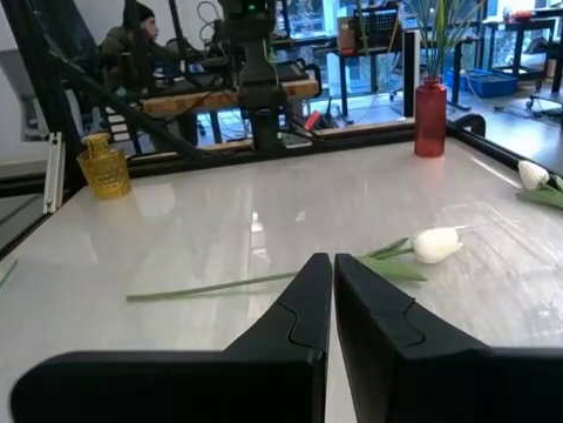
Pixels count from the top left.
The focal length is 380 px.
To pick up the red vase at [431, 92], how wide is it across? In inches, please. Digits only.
1.9

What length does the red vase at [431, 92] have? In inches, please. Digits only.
5.2

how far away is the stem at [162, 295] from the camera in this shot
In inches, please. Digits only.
14.9

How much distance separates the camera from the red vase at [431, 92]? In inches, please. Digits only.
24.3

